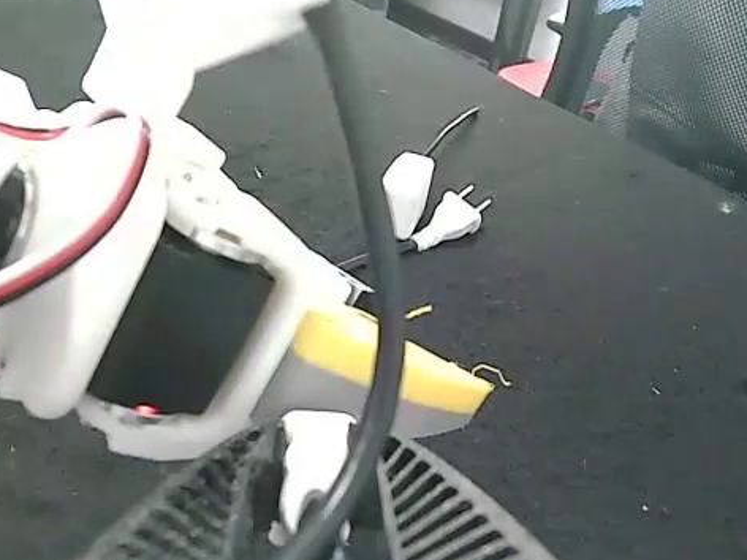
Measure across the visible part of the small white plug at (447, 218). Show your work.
Real span ≈ 2.3 cm
Opposite edges: (436, 210), (469, 235)
Span in pixels = √((469 - 436)² + (235 - 210)²) = 41 px
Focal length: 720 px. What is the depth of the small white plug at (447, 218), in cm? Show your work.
Distance = focal length · real span / span in pixels = 720 · 2.3 / 41 = 40.4 cm
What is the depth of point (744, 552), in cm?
24.3
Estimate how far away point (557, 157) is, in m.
0.456
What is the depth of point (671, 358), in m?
0.320
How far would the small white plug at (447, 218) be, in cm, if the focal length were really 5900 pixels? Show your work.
Distance = focal length · real span / span in pixels = 5900 · 2.3 / 41 = 331.0 cm
